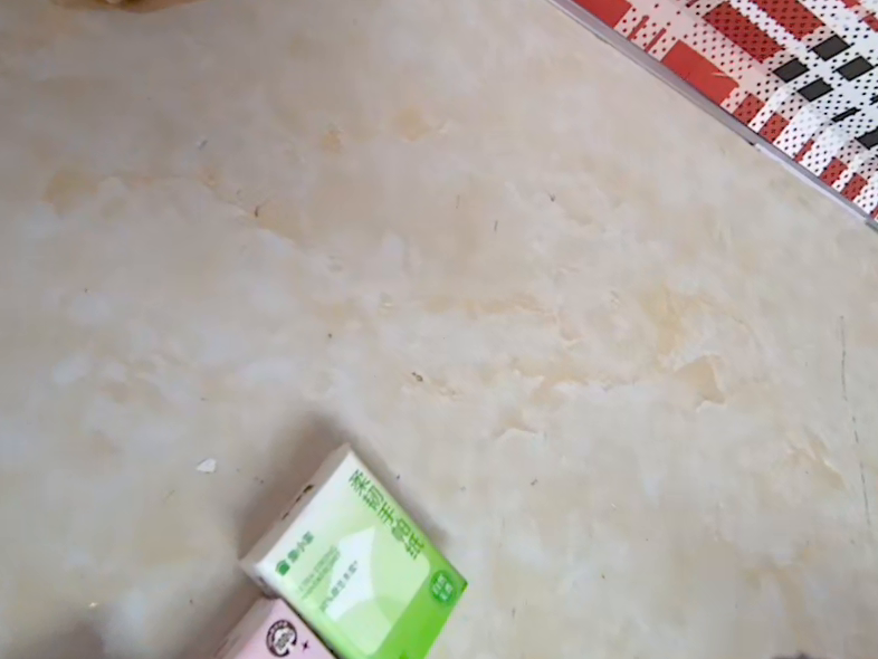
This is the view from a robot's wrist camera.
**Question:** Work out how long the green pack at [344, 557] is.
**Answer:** 7.5 centimetres.

